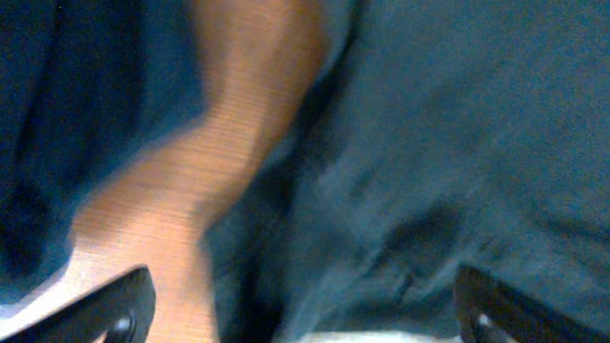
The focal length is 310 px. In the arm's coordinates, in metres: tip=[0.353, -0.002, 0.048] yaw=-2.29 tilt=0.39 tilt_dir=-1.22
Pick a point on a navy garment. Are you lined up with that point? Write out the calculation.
Navy garment: pixel (437, 168)
Where the gripper would land: (280, 225)
Error right in the image ~ 0.086 m
Error up in the image ~ 0.028 m
Image right, in the arm's axes = (cos(yaw), sin(yaw)) = (cos(-2.29), sin(-2.29)) = (-0.659, -0.752)
Image up, in the arm's axes = (-sin(yaw), cos(yaw)) = (0.752, -0.659)
Move = error right * image right + error up * image up = 0.086 * (-0.659, -0.752) + 0.028 * (0.752, -0.659) = (-0.036, -0.083) m
Goal = tip + move = (0.353, -0.002) + (-0.036, -0.083) = (0.317, -0.085) m
Length of the move = sqrt((-0.036)**2 + (-0.083)**2) = 0.090 m
Lined up (within 0.02 m)? 0.090 >= 0.02, so no
